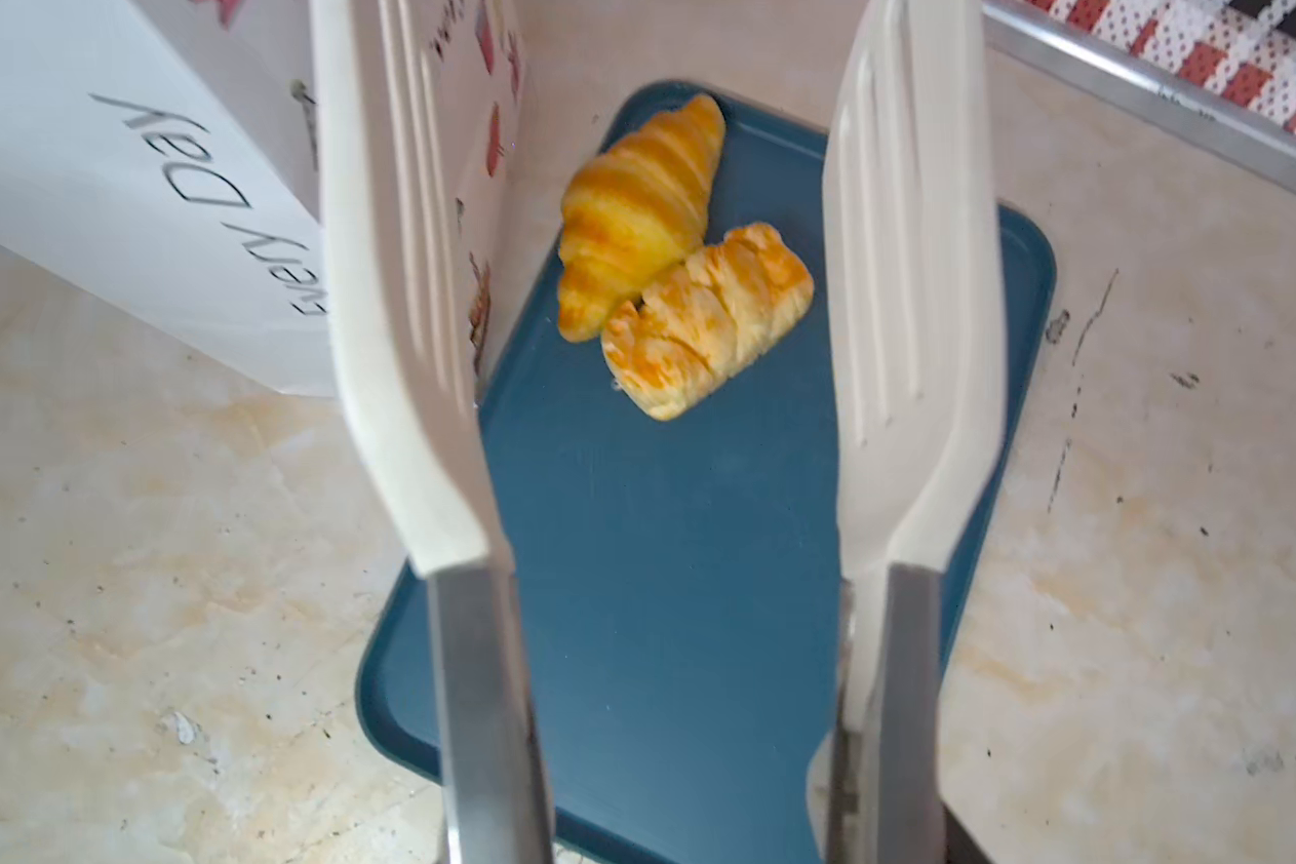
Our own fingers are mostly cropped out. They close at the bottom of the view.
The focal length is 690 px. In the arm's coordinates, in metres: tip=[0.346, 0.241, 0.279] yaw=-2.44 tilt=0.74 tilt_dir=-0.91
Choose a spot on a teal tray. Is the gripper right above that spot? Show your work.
Teal tray: at (662, 639)
Going straight down, the gripper lands at: (678, 701)
Offset right in the image ~ -0.008 m
Offset up in the image ~ 0.028 m
Image right, in the arm's axes = (cos(yaw), sin(yaw)) = (cos(-2.44), sin(-2.44)) = (-0.764, -0.645)
Image up, in the arm's axes = (-sin(yaw), cos(yaw)) = (0.645, -0.764)
Move = offset right * image right + offset up * image up = -0.008 * (-0.764, -0.645) + 0.028 * (0.645, -0.764) = (0.024, -0.016) m
Goal = tip + move = (0.346, 0.241) + (0.024, -0.016) = (0.370, 0.225) m
Distance to move = sqrt(0.024**2 + (-0.016)**2) = 0.029 m
Lined up (within 0.02 m)? 0.029 >= 0.02, so no
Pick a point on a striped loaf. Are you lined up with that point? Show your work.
Striped loaf: at (706, 320)
Going straight down, the gripper lands at: (678, 701)
Offset right in the image ~ 0.014 m
Offset up in the image ~ 0.166 m
Image right, in the arm's axes = (cos(yaw), sin(yaw)) = (cos(-2.44), sin(-2.44)) = (-0.764, -0.645)
Image up, in the arm's axes = (-sin(yaw), cos(yaw)) = (0.645, -0.764)
Move = offset right * image right + offset up * image up = 0.014 * (-0.764, -0.645) + 0.166 * (0.645, -0.764) = (0.096, -0.136) m
Goal = tip + move = (0.346, 0.241) + (0.096, -0.136) = (0.442, 0.105) m
Distance to move = sqrt(0.096**2 + (-0.136)**2) = 0.166 m
Lined up (within 0.02 m)? 0.166 >= 0.02, so no
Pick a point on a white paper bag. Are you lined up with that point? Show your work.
White paper bag: at (23, 85)
Going straight down, the gripper lands at: (678, 701)
Offset right in the image ~ -0.147 m
Offset up in the image ~ 0.137 m
Image right, in the arm's axes = (cos(yaw), sin(yaw)) = (cos(-2.44), sin(-2.44)) = (-0.764, -0.645)
Image up, in the arm's axes = (-sin(yaw), cos(yaw)) = (0.645, -0.764)
Move = offset right * image right + offset up * image up = -0.147 * (-0.764, -0.645) + 0.137 * (0.645, -0.764) = (0.201, -0.010) m
Goal = tip + move = (0.346, 0.241) + (0.201, -0.010) = (0.547, 0.231) m
Distance to move = sqrt(0.201**2 + (-0.010)**2) = 0.201 m
Lined up (within 0.02 m)? 0.201 >= 0.02, so no
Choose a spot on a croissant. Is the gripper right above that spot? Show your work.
Croissant: at (641, 208)
Going straight down, the gripper lands at: (678, 701)
Offset right in the image ~ -0.018 m
Offset up in the image ~ 0.223 m
Image right, in the arm's axes = (cos(yaw), sin(yaw)) = (cos(-2.44), sin(-2.44)) = (-0.764, -0.645)
Image up, in the arm's axes = (-sin(yaw), cos(yaw)) = (0.645, -0.764)
Move = offset right * image right + offset up * image up = -0.018 * (-0.764, -0.645) + 0.223 * (0.645, -0.764) = (0.158, -0.159) m
Goal = tip + move = (0.346, 0.241) + (0.158, -0.159) = (0.504, 0.082) m
Distance to move = sqrt(0.158**2 + (-0.159)**2) = 0.224 m
Lined up (within 0.02 m)? 0.224 >= 0.02, so no
